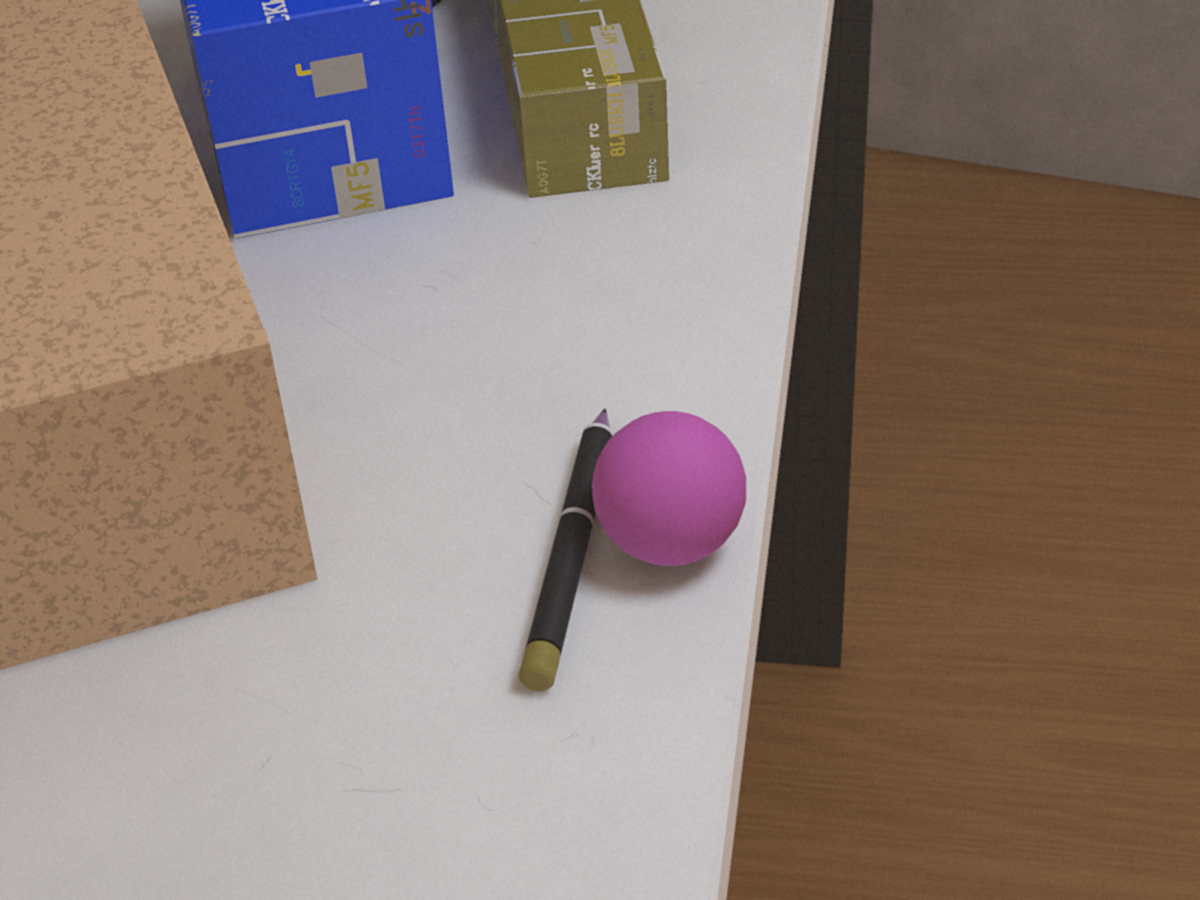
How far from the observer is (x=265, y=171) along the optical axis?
62.1 centimetres

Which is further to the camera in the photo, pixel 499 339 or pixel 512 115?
pixel 512 115

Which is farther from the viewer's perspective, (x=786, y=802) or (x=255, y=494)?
(x=786, y=802)

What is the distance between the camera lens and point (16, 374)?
45.8cm

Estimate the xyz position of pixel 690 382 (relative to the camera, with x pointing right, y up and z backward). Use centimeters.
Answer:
(2.6, 2.0, -57.0)

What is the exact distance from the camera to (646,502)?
1.604 ft

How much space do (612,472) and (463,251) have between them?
0.153 metres

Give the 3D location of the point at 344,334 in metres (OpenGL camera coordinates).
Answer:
(-0.077, 0.035, -0.595)

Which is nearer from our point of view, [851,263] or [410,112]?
[410,112]

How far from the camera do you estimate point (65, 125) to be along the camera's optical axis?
21.22 inches

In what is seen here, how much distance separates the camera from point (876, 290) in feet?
5.703

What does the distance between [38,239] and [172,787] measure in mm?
143

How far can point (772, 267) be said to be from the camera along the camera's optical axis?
610mm

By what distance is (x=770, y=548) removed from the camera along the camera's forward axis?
1340 millimetres

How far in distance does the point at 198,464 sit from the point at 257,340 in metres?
0.037

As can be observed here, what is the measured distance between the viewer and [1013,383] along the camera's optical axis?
1634 millimetres

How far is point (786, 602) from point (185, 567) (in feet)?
2.982

